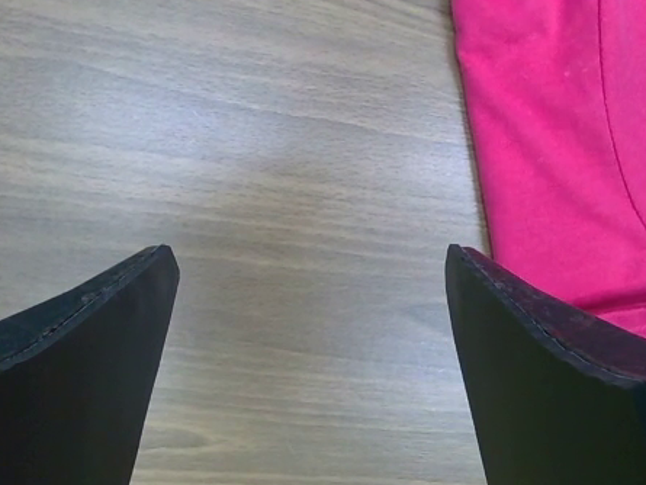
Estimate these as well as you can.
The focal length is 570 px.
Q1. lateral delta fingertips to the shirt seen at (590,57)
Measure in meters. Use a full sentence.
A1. Taken left-right from the claw, the shirt seen at (590,57) is located 0.121 meters to the right.

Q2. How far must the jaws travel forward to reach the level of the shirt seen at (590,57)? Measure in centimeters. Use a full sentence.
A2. Projected onto the approach axis, the distance from the fingertips to the shirt seen at (590,57) comes to 12.3 centimeters.

